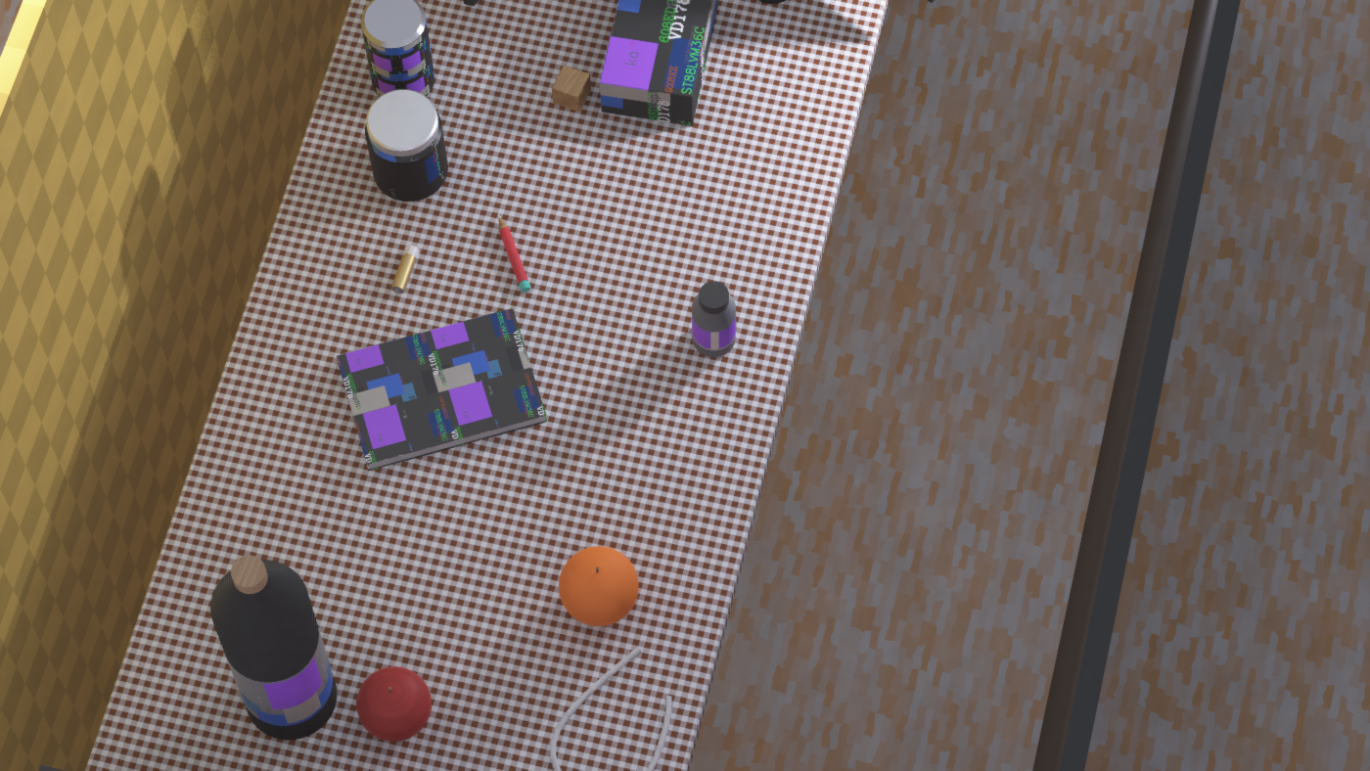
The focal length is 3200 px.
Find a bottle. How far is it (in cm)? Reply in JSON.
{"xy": [274, 648], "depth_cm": 283.4}
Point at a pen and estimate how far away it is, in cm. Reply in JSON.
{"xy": [514, 256], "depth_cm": 325.5}
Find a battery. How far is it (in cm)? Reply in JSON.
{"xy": [405, 269], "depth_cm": 324.6}
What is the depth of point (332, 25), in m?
3.90
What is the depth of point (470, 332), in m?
3.21
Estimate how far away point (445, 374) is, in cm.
319.2
